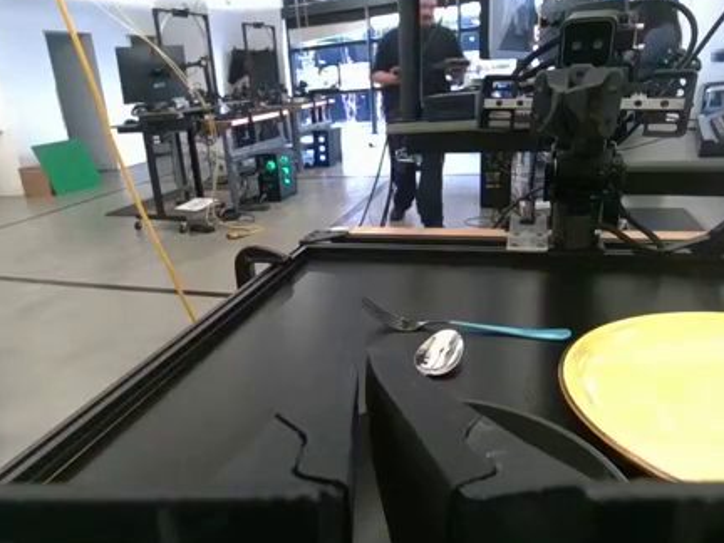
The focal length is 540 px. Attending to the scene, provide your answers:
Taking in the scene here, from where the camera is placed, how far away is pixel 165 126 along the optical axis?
411.4cm

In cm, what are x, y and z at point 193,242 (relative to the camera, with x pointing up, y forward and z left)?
(22.0, 399.7, 127.4)

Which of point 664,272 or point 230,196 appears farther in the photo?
point 230,196

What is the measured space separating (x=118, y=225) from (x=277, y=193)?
146.1cm

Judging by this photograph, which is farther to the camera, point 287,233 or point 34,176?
point 34,176

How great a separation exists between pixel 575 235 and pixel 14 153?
6.201 meters

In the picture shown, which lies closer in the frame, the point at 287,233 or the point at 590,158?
the point at 590,158

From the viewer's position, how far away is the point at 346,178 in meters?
5.455

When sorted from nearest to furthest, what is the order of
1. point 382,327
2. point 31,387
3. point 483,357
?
point 483,357, point 382,327, point 31,387

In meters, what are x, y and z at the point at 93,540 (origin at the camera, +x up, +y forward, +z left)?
(-0.018, 0.034, 0.018)

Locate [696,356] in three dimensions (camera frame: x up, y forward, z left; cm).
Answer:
(-6.8, 45.5, -26.6)

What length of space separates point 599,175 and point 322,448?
2.181ft

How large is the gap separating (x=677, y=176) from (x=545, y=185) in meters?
0.412

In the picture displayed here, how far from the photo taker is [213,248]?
3.766 metres

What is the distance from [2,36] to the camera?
201.95 inches

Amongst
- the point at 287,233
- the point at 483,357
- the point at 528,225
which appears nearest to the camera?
the point at 483,357

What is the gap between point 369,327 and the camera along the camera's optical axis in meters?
0.570

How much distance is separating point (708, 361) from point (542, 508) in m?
0.481

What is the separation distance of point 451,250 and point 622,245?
209 mm

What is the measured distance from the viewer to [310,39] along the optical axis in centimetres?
530.3

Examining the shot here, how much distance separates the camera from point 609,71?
50.6cm

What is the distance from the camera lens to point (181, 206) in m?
4.364

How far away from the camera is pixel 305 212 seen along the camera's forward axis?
14.673 ft
